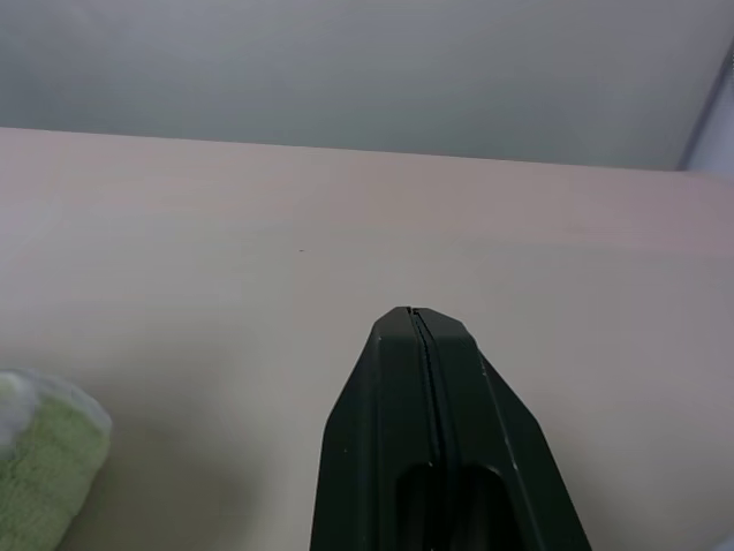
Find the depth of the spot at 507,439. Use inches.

2.4 inches

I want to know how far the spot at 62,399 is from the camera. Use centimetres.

14.2 centimetres

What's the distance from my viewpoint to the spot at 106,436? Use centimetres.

15.1 centimetres

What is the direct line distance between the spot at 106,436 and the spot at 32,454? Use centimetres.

2.3 centimetres

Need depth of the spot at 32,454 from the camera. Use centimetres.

13.0 centimetres

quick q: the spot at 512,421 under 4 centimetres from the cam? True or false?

false

